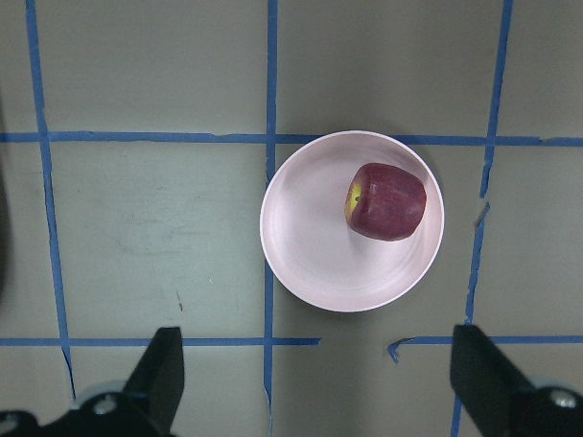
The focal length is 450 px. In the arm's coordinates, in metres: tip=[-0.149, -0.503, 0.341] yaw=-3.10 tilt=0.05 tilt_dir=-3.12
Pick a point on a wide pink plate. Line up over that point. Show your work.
Wide pink plate: pixel (305, 241)
Where the gripper would land: (285, 200)
Error right in the image ≈ 0.021 m
Error up in the image ≈ -0.047 m
Image right, in the arm's axes = (cos(yaw), sin(yaw)) = (cos(-3.10), sin(-3.10)) = (-0.999, -0.042)
Image up, in the arm's axes = (-sin(yaw), cos(yaw)) = (0.042, -0.999)
Move = error right * image right + error up * image up = 0.021 * (-0.999, -0.042) + (-0.047) * (0.042, -0.999) = (-0.023, 0.046) m
Goal = tip + move = (-0.149, -0.503) + (-0.023, 0.046) = (-0.172, -0.457) m
Length of the move = sqrt((-0.023)^2 + 0.046^2) = 0.051 m
Lined up already (within 0.02 m)? 0.051 >= 0.02, so no
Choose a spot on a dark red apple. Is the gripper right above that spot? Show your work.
Dark red apple: pixel (386, 201)
Where the gripper would land: (285, 200)
Error right in the image ≈ 0.091 m
Error up in the image ≈ 0.006 m
Image right, in the arm's axes = (cos(yaw), sin(yaw)) = (cos(-3.10), sin(-3.10)) = (-0.999, -0.042)
Image up, in the arm's axes = (-sin(yaw), cos(yaw)) = (0.042, -0.999)
Move = error right * image right + error up * image up = 0.091 * (-0.999, -0.042) + 0.006 * (0.042, -0.999) = (-0.091, -0.010) m
Goal = tip + move = (-0.149, -0.503) + (-0.091, -0.010) = (-0.240, -0.513) m
Length of the move = sqrt((-0.091)^2 + (-0.010)^2) = 0.092 m
Lined up (within 0.02 m)? 0.092 >= 0.02, so no
